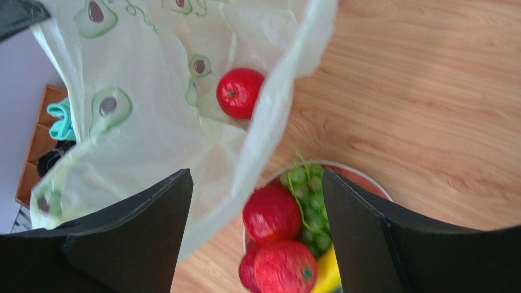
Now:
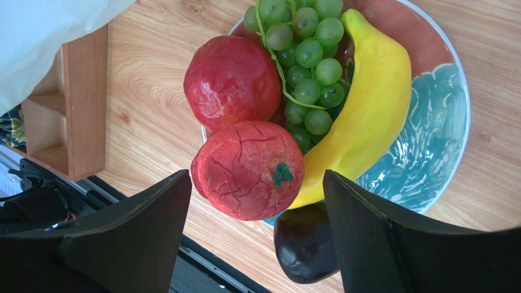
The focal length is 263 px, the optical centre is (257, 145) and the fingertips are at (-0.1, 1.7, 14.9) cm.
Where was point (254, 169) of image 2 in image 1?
[293, 270]
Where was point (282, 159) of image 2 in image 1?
[306, 265]
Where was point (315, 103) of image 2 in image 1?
[322, 230]
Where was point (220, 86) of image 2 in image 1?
[269, 218]
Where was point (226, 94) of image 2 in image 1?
[272, 223]
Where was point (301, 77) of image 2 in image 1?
[313, 214]
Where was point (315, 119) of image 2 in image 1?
[322, 240]
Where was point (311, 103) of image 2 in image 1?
[320, 231]
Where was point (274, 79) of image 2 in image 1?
[298, 215]
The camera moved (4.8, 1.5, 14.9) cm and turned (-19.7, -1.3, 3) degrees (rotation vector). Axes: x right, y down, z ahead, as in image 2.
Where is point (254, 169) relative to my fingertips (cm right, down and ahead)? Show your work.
Match in image 1: (293, 270)
Lens distortion: small
Corrected for the turn = (293, 270) rotated by (19.7, 1.3, -3) degrees = (299, 170)
Shift in x = 299 - 254 = 45 px
Pixels from centre = 299 - 257 = 42 px
Depth = (focal length · move right - pixels from centre · move ahead) / shift = (263 · 4.8 - 42 · 14.9) / 45 = (1262.4 - 625.8) / 45 = 636.6 / 45 = 14.1 cm
Right of the camera = (x - centre x) · depth / focal length = (254 - 257) · 14.1 / 263 = -0.2 cm
Down from the camera = (y - centre y) · depth / focal length = (169 - 145) · 14.1 / 263 = 1.3 cm
From the fingertips = (right, down, depth) - fingertips = (-0.2, 1.3, 14.1) - (-0.1, 1.7, 14.9) = (-0.1, -0.4, -0.8) cm
If I closed now, would that point be between the fingertips? yes
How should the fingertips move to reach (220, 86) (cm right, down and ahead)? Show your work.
Match in image 1: (269, 218)
Lens distortion: small
Corrected for the turn = (269, 218) rotated by (19.7, 1.3, -3) degrees = (276, 125)
Shift in x = 276 - 220 = 56 px
Pixels from centre = 276 - 257 = 19 px
Depth = (focal length · move right - pixels from centre · move ahead) / shift = (263 · 4.8 - 19 · 14.9) / 56 = (1262.4 - 283.1) / 56 = 979.3 / 56 = 17.5 cm
Right of the camera = (x - centre x) · depth / focal length = (220 - 257) · 17.5 / 263 = -2.5 cm
Down from the camera = (y - centre y) · depth / focal length = (86 - 145) · 17.5 / 263 = -3.9 cm
From the fingertips = (right, down, depth) - fingertips = (-2.5, -3.9, 17.5) - (-0.1, 1.7, 14.9) = (-2.4, -5.6, 2.6) cm
If I closed now, would that point be between the fingertips? no
